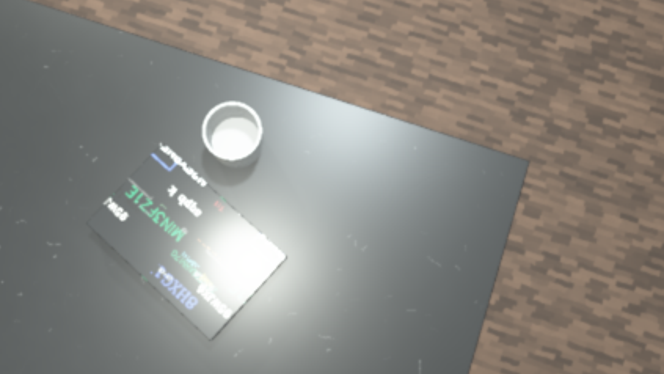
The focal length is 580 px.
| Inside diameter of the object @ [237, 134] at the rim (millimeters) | 55 |
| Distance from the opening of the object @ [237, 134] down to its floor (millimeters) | 44 |
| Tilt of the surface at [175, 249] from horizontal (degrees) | 0 |
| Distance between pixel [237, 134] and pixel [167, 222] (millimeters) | 122 |
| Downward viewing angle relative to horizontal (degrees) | 80 |
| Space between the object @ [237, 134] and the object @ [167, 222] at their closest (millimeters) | 27 |
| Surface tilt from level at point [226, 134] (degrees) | 1 |
